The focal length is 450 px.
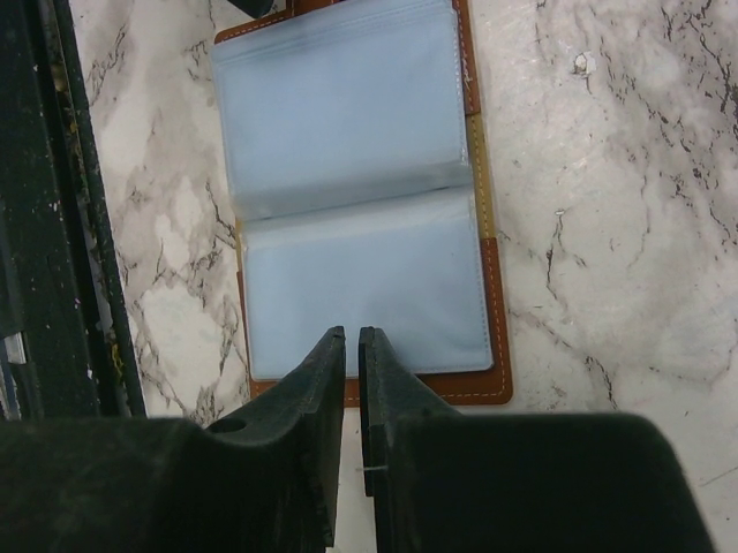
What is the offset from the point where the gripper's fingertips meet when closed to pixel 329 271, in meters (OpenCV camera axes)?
(-0.011, -0.023, 0.022)

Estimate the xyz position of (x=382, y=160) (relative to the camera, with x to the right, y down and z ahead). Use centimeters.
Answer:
(0.3, -4.2, 16.0)

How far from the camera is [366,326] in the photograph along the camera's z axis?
0.167m

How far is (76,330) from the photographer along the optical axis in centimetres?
23.0

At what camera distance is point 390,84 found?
0.521ft

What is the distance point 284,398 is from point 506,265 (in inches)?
3.89

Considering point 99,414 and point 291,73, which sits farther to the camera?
point 99,414

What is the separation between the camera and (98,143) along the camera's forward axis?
0.219m

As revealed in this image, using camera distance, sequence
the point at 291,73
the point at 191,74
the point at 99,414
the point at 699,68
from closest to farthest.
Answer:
the point at 699,68, the point at 291,73, the point at 191,74, the point at 99,414

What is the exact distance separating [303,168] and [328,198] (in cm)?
1.5

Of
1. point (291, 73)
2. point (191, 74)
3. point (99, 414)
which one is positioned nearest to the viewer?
point (291, 73)

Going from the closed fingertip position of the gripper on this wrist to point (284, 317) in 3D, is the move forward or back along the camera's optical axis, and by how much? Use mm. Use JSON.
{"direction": "forward", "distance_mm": 25}

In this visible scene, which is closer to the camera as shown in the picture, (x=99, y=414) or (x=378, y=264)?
(x=378, y=264)

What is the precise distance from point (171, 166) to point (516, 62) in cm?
15.2

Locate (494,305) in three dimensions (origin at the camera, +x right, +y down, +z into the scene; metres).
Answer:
(0.042, 0.009, 0.156)

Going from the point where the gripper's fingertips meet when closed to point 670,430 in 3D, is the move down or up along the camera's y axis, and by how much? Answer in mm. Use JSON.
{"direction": "down", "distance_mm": 29}

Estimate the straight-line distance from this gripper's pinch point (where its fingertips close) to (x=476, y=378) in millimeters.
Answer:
46

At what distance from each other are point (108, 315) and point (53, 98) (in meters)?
0.120

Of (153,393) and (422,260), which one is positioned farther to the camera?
(153,393)

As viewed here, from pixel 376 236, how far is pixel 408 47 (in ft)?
0.221

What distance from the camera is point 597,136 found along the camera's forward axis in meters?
0.148

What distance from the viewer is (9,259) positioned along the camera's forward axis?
244 mm

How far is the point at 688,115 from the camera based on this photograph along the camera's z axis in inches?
5.47

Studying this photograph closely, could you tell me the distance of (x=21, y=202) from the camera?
0.789 feet

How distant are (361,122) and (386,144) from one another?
1.3 cm

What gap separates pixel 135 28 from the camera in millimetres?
210

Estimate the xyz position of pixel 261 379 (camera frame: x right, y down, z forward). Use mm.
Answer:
(-44, 40, 179)
